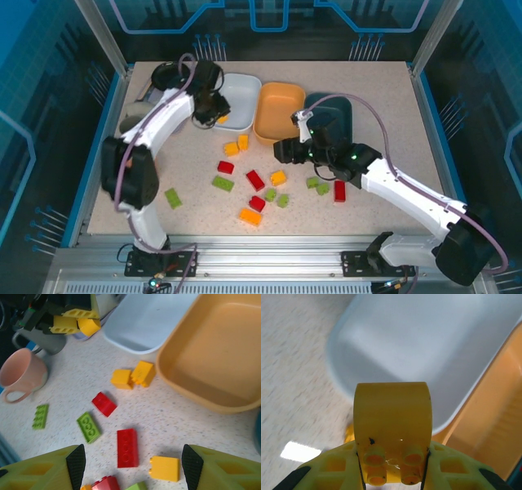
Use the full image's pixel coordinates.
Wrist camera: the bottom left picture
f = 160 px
Query: If the end effector should aim straight at the yellow lego near (x=165, y=468), what in-plane move is needed? Tell me briefly.
Result: 4.7 centimeters right and 12.8 centimeters down in the tool frame.
Query: Going 4 centimeters along the direction the fingers point: short of the yellow lego near (x=165, y=468) still? Reply YES or NO.
Result: YES.
Query: If the hand keeps moving straight where it points, how far until the fingertips are level with the red lego near (x=127, y=447)? Tell me briefly.
Result: About 13.7 centimeters.
Query: For alignment with the red lego near (x=127, y=447), what lateral step should the arm take? Tell me briefly.
Result: It's 0.8 centimeters left.
